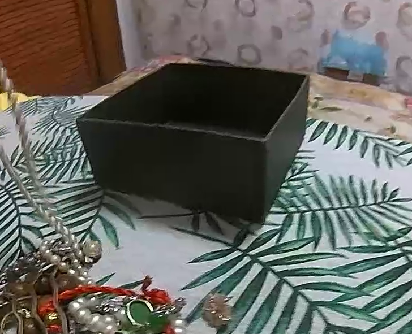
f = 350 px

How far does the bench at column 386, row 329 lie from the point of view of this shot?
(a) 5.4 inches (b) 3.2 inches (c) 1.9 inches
(a) 5.4 inches
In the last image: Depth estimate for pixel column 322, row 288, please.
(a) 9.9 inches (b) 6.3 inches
(b) 6.3 inches
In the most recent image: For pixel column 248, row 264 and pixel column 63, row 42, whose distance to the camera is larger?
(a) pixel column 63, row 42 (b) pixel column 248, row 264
(a) pixel column 63, row 42
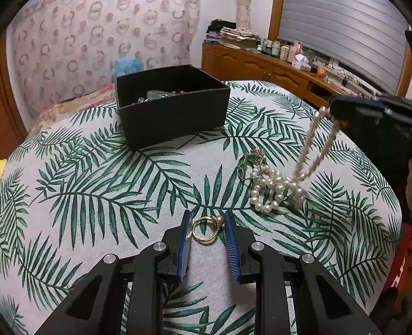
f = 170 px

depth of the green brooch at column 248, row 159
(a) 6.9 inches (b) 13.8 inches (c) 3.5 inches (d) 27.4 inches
(a) 6.9 inches
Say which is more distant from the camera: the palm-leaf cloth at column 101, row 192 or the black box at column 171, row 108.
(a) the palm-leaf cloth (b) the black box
(b) the black box
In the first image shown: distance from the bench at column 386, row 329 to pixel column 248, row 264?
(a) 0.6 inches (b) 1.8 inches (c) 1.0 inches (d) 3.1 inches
(d) 3.1 inches
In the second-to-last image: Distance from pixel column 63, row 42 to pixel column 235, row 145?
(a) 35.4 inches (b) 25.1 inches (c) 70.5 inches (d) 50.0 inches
(d) 50.0 inches
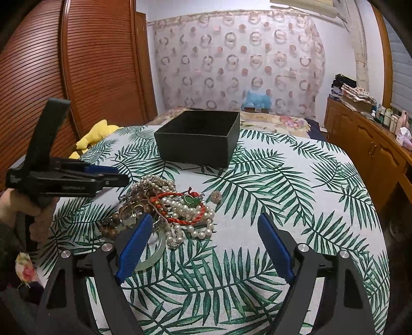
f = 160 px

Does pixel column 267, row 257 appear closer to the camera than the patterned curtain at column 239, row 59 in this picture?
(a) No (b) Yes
(b) Yes
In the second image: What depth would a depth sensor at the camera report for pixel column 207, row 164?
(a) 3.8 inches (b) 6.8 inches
(b) 6.8 inches
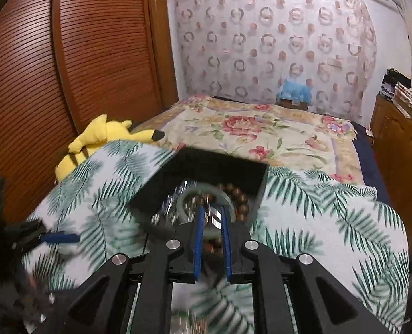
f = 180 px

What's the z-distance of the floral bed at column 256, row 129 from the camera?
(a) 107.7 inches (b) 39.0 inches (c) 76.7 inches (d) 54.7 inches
(b) 39.0 inches
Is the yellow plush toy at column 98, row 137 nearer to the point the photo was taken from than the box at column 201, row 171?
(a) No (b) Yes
(a) No
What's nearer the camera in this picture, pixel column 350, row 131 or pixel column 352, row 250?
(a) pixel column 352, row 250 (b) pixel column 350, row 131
(a) pixel column 352, row 250
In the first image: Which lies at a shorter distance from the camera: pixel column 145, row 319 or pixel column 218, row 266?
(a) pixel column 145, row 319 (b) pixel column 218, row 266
(a) pixel column 145, row 319
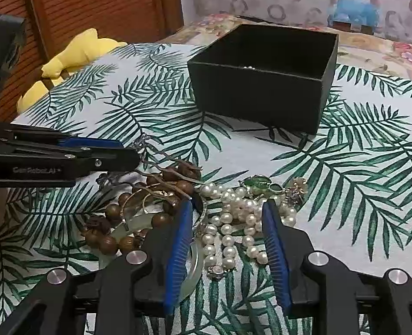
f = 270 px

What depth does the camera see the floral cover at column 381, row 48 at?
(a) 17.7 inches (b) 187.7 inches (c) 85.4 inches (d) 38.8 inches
(d) 38.8 inches
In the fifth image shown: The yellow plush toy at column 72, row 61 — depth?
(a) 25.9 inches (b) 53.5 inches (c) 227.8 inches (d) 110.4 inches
(a) 25.9 inches
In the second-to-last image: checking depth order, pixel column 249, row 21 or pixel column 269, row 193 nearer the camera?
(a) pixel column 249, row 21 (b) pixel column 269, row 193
(b) pixel column 269, row 193
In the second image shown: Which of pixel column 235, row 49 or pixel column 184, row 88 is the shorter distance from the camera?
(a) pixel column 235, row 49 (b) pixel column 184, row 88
(b) pixel column 184, row 88
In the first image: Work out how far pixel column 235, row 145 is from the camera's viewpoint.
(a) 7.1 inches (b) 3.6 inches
(a) 7.1 inches
